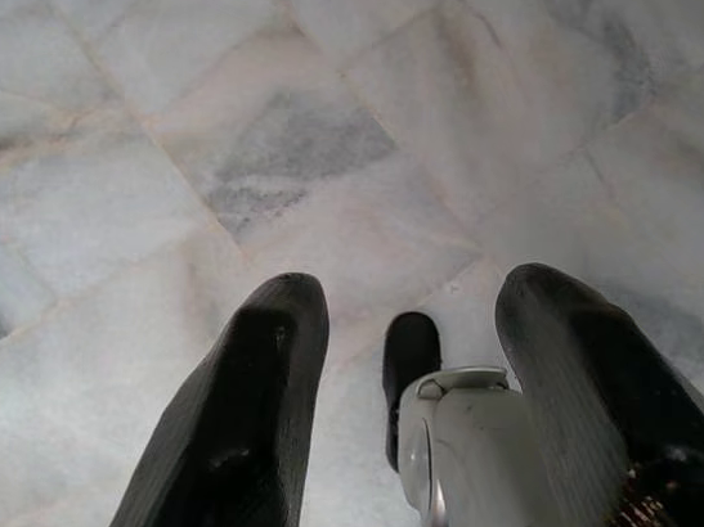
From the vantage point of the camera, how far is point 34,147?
728mm

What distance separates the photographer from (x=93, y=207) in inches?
28.12

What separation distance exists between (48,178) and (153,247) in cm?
17.7

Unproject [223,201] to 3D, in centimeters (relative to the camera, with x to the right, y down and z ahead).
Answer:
(-17.1, -8.3, 70.4)

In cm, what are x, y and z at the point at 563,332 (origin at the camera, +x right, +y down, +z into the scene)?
(3.1, 1.0, 7.5)

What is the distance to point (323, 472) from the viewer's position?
26.14 inches

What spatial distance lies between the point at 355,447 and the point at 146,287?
343mm

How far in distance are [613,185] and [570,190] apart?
0.191ft

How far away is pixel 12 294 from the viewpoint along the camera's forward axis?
0.71 m

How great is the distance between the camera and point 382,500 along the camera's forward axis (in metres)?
0.66

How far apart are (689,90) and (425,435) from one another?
66.9cm

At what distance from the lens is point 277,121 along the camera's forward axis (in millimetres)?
710

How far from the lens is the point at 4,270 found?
2.342 ft

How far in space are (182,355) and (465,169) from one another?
444 millimetres

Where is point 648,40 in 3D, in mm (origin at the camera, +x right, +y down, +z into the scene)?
(415, -313, 704)

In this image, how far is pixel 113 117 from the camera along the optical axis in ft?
2.38

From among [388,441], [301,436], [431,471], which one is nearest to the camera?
[301,436]

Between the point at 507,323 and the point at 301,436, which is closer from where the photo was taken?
the point at 301,436

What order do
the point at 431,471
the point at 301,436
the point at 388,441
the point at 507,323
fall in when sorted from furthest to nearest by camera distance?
the point at 388,441 > the point at 431,471 > the point at 507,323 > the point at 301,436

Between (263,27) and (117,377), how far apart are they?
50.9cm

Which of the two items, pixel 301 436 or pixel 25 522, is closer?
pixel 301 436

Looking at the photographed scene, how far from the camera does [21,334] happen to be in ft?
2.31

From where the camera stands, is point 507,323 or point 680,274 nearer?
point 507,323
